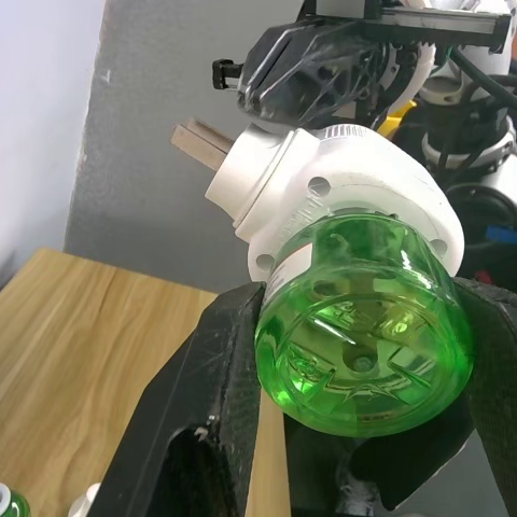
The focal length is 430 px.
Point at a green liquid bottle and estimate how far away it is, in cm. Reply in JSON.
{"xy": [364, 352], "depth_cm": 8.6}
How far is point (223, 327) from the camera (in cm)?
7.4
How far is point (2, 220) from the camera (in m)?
0.421
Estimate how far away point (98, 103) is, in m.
0.626
